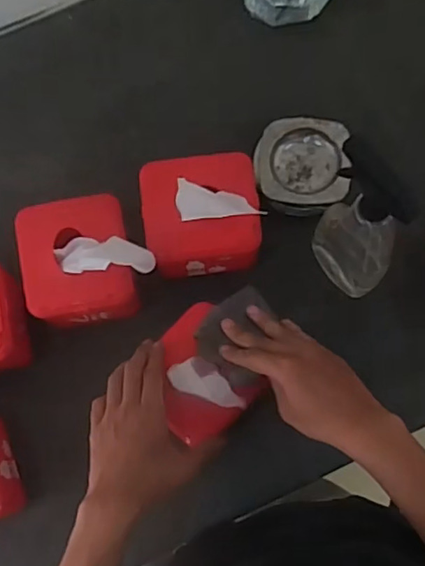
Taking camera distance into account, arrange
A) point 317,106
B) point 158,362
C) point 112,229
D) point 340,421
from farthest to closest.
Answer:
point 317,106 > point 112,229 > point 158,362 > point 340,421

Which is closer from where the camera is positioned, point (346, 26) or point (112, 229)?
point (112, 229)

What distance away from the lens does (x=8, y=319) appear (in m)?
0.609

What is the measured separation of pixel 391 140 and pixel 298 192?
14.3 centimetres

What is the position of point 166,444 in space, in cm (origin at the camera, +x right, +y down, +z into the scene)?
(-4.5, 15.9, 52.0)

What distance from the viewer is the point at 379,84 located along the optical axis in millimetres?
777

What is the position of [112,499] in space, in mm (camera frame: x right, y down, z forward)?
(-88, 192, 463)

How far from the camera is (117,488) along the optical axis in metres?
0.470

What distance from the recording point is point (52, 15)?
80.7 centimetres

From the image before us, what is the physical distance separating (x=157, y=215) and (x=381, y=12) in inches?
17.35

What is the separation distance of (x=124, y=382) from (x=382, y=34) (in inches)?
23.38

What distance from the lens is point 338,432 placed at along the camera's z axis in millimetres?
472

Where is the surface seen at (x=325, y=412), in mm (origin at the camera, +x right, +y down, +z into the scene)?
(101, 119, 480)

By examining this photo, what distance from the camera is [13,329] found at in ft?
2.024

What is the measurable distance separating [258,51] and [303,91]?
0.256 ft

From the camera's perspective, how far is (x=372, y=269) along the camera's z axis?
0.655 meters

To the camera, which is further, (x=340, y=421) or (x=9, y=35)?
(x=9, y=35)

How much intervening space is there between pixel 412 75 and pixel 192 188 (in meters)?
0.410

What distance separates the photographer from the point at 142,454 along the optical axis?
1.636ft

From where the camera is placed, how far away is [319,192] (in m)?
0.698

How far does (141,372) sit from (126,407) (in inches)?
1.60

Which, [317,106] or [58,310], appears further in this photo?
[317,106]

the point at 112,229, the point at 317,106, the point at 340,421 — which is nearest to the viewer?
the point at 340,421
